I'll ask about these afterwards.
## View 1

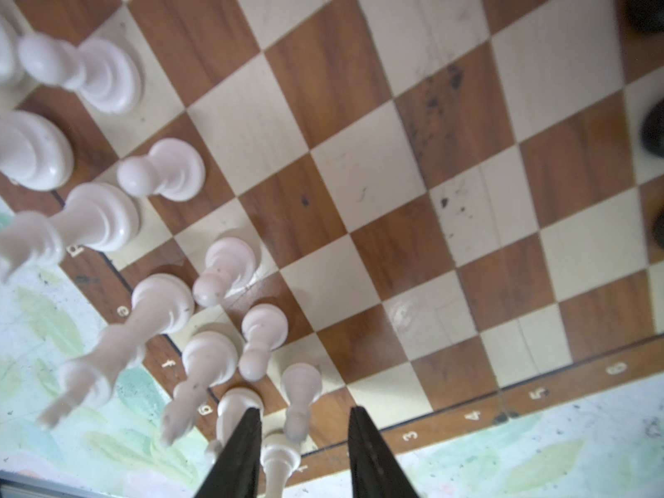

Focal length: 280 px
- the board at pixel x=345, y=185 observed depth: 8 cm
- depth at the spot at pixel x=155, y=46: 7 cm
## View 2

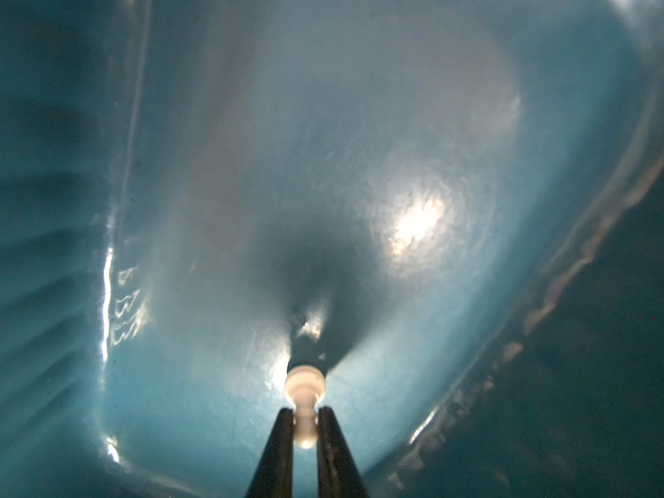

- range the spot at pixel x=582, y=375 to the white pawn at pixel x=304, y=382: 8 cm
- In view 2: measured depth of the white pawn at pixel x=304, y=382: 10 cm
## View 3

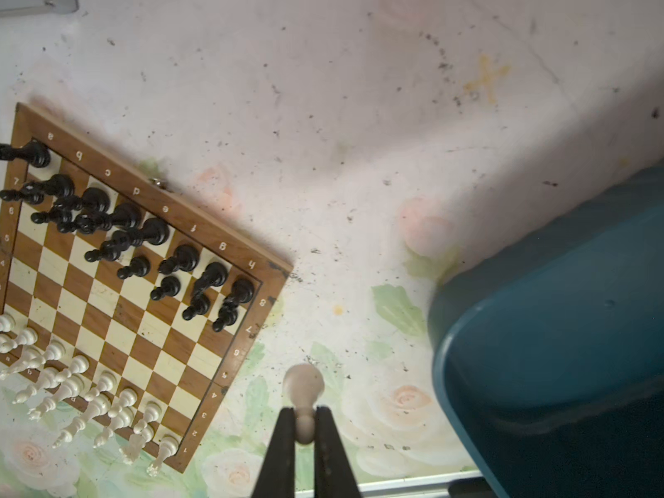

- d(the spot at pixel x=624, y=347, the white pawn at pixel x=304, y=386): 24 cm
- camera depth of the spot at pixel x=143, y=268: 21 cm
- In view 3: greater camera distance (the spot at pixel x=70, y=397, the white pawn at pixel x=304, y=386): the spot at pixel x=70, y=397
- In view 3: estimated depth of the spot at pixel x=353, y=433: 25 cm
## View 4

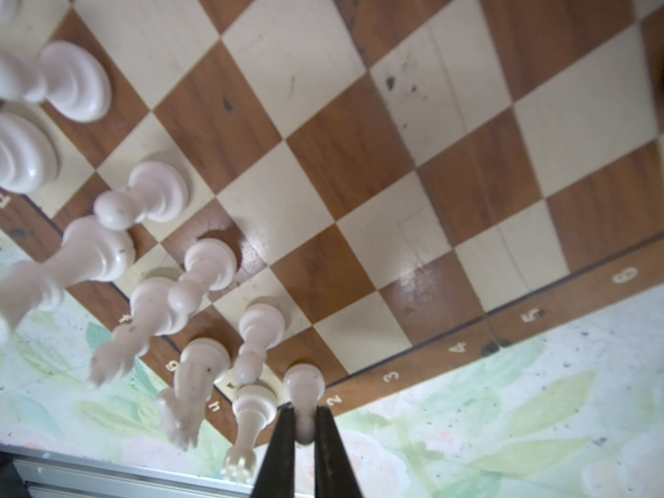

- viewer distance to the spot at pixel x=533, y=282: 9 cm
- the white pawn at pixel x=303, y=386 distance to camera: 10 cm
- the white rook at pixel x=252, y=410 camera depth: 10 cm
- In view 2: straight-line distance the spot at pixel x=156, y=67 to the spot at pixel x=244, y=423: 12 cm
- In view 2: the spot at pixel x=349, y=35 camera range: 7 cm
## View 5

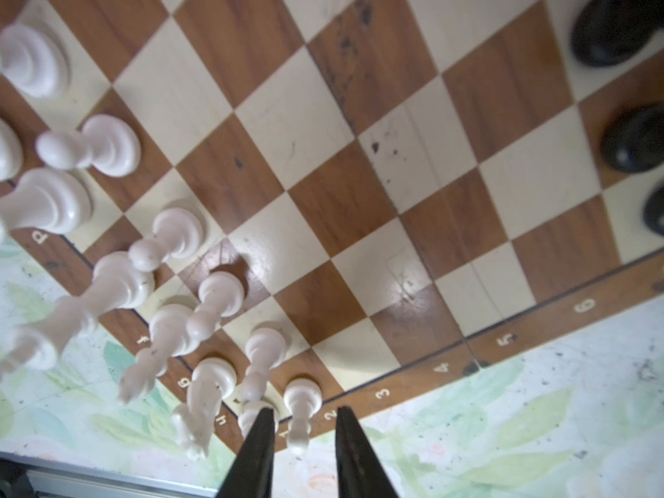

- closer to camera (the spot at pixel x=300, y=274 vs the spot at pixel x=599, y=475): the spot at pixel x=300, y=274
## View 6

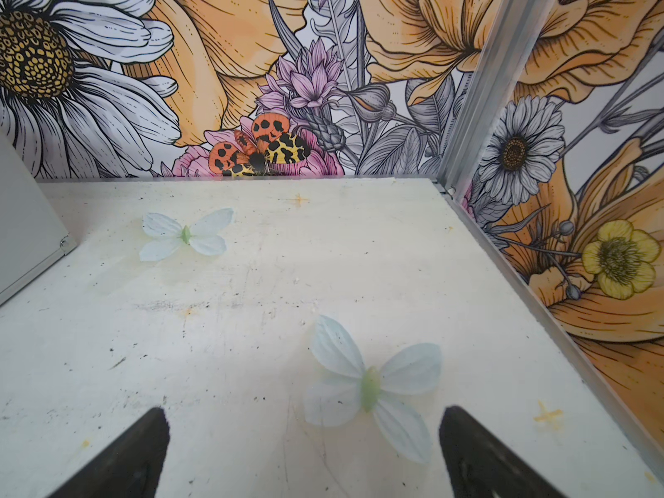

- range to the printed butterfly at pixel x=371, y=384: 21 cm
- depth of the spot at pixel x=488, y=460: 7 cm
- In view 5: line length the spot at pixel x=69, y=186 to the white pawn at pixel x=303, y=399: 11 cm
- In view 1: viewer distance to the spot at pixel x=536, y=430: 14 cm
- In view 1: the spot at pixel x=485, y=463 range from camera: 14 cm
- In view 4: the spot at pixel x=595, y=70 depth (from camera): 7 cm
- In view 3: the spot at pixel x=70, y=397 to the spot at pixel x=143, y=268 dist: 17 cm
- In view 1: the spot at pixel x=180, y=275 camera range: 9 cm
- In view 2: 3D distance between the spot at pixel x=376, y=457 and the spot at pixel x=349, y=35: 14 cm
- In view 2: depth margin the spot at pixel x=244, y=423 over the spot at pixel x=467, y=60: 4 cm
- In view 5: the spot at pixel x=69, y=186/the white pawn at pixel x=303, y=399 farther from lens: the white pawn at pixel x=303, y=399
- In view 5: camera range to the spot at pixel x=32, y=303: 12 cm
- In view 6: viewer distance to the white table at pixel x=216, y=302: 24 cm
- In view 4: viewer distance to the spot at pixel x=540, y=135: 8 cm
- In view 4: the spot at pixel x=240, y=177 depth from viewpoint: 8 cm
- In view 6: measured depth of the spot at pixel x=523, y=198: 38 cm
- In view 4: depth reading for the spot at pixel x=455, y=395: 13 cm
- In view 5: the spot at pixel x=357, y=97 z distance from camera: 8 cm
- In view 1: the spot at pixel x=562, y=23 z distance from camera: 7 cm
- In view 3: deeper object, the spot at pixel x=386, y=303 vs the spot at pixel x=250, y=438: the spot at pixel x=250, y=438
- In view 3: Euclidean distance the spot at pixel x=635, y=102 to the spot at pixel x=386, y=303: 18 cm
